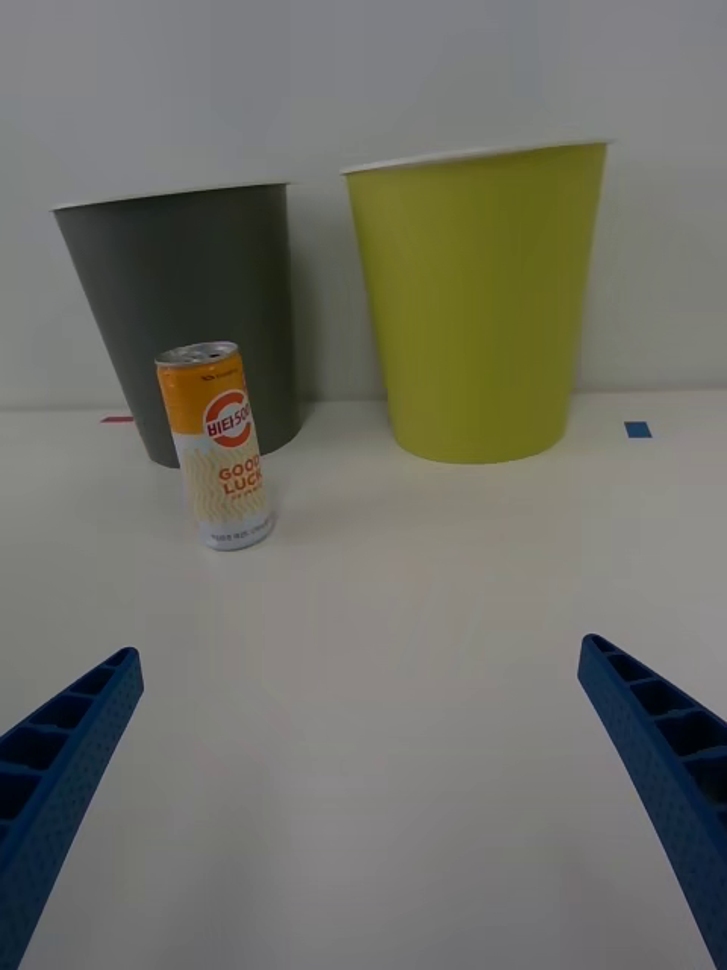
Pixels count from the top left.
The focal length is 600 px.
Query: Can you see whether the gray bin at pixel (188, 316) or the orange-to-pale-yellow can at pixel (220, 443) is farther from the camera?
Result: The gray bin.
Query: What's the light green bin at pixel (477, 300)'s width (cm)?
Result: 17.1 centimetres.
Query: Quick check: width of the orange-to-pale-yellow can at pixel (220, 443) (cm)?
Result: 5.1 centimetres.
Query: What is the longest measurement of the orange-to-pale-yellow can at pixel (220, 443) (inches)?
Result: 5.5 inches.
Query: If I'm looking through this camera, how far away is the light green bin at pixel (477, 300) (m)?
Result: 0.433 metres.
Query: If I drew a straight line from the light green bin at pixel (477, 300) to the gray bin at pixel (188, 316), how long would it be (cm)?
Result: 23.2 centimetres.
